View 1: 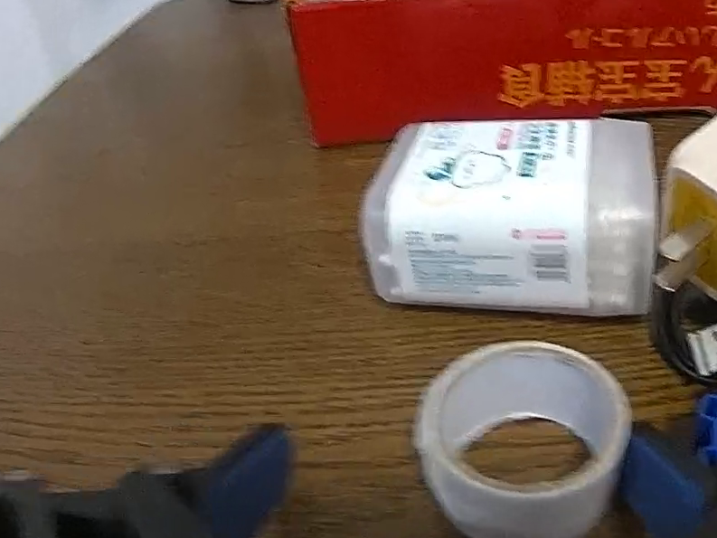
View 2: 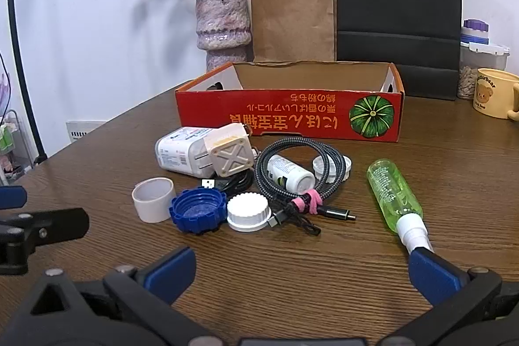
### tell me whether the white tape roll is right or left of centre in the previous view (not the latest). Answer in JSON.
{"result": "right"}

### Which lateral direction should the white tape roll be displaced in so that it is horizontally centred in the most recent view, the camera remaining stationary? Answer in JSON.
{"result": "right"}

